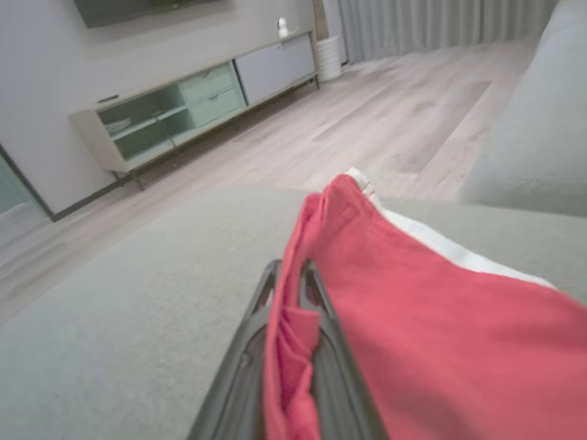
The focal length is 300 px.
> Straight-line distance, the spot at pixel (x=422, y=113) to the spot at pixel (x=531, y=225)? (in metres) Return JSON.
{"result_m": 1.591}
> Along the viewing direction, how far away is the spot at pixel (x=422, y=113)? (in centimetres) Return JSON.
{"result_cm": 165.9}
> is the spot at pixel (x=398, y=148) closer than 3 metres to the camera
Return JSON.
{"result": true}
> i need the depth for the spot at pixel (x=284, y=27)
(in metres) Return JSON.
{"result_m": 2.681}
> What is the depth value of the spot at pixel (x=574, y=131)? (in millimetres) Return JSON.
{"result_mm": 404}
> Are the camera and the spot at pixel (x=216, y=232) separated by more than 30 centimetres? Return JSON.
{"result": true}
